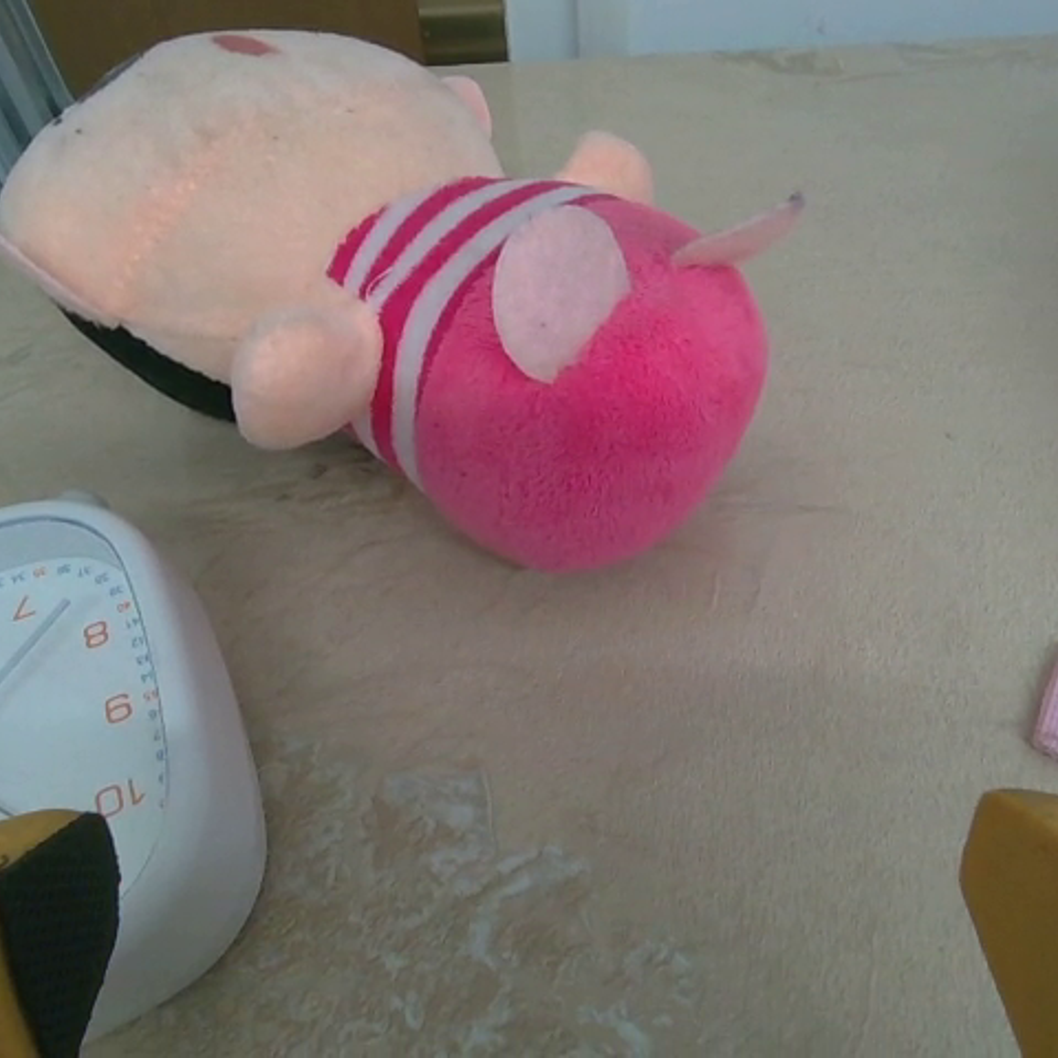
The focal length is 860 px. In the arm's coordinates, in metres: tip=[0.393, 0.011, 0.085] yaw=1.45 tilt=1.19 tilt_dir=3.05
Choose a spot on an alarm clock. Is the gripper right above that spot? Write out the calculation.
Alarm clock: pixel (1, 704)
Going straight down, the gripper lands at: (554, 998)
Gap right in the image: about -0.093 m
Gap up in the image: about 0.037 m
Image right, in the arm's axes = (cos(yaw), sin(yaw)) = (cos(1.45), sin(1.45)) = (0.121, 0.993)
Image up, in the arm's axes = (-sin(yaw), cos(yaw)) = (-0.993, 0.121)
Move = gap right * image right + gap up * image up = -0.093 * (0.121, 0.993) + 0.037 * (-0.993, 0.121) = (-0.048, -0.088) m
Target = tip + move = (0.393, 0.011) + (-0.048, -0.088) = (0.345, -0.077) m
Length of the move = sqrt((-0.048)^2 + (-0.088)^2) = 0.100 m
Lined up (within 0.02 m)? 0.100 >= 0.02, so no
